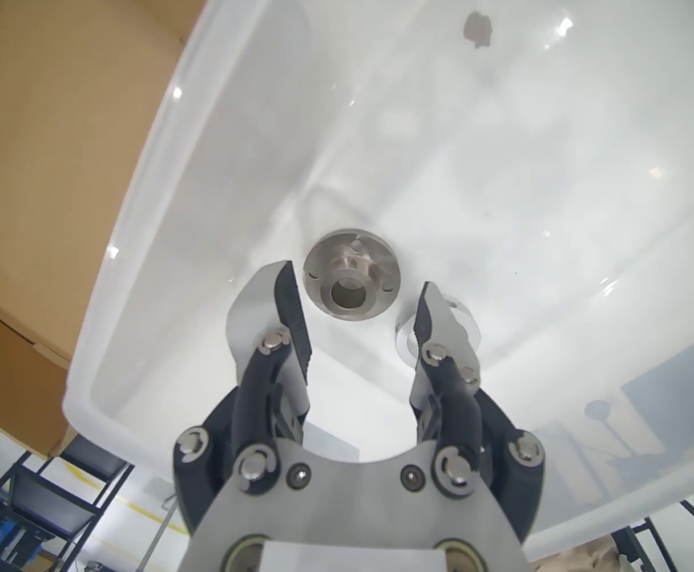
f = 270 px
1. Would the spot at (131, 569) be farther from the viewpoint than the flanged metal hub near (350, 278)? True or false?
true
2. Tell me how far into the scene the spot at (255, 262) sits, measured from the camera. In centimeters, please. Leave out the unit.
16.0
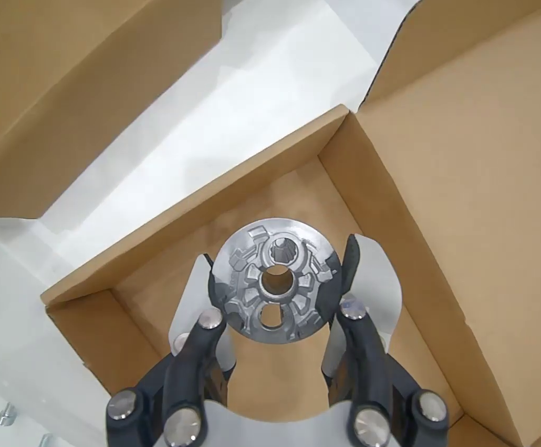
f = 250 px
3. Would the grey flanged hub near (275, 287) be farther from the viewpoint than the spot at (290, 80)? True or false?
false
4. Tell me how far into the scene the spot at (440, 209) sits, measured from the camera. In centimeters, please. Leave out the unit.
15.1
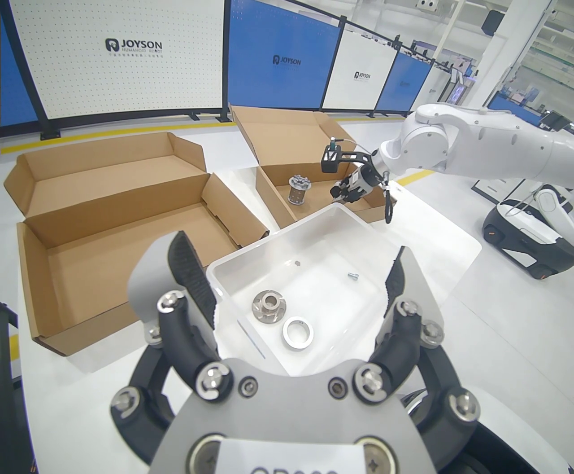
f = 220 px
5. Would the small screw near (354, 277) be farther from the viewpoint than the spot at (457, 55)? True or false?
false
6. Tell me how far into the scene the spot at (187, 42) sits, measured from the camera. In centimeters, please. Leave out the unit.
139.3
